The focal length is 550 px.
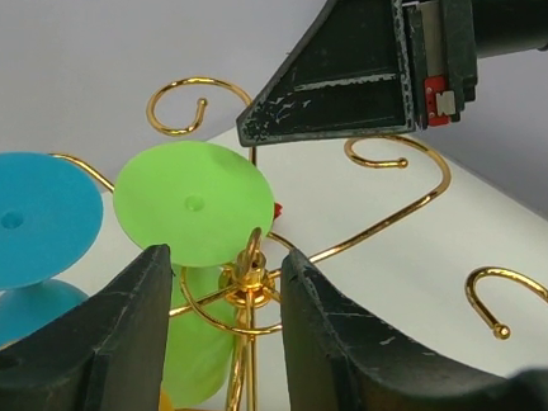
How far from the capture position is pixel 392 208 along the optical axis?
735mm

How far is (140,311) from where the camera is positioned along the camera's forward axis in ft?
0.321

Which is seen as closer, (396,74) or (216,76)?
(396,74)

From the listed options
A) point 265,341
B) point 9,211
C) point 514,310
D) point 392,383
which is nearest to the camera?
point 392,383

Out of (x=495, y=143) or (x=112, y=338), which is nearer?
(x=112, y=338)

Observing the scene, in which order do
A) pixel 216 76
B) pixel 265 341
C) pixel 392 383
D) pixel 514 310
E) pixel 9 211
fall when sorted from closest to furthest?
pixel 392 383 < pixel 9 211 < pixel 265 341 < pixel 514 310 < pixel 216 76

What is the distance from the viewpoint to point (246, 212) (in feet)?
0.860

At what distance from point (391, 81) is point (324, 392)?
0.182 metres

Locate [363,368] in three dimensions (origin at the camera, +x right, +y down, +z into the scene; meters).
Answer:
(0.011, 0.021, 0.072)

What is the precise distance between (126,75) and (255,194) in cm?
43.8

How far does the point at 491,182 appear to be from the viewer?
848mm

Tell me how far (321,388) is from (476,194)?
0.741 metres

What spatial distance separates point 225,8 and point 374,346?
68.1cm

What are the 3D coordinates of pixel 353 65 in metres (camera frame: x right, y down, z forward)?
(0.033, -0.060, 0.237)

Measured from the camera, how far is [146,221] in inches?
9.75

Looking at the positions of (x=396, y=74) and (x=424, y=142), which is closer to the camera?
(x=396, y=74)

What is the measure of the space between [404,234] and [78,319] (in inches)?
25.37

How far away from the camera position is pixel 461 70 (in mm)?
216

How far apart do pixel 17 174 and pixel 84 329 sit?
171 millimetres

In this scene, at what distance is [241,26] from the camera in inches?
29.11

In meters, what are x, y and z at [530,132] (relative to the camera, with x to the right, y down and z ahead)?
(0.346, -0.100, 0.774)

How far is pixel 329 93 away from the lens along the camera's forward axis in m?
0.244

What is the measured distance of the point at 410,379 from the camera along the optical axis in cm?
6.7
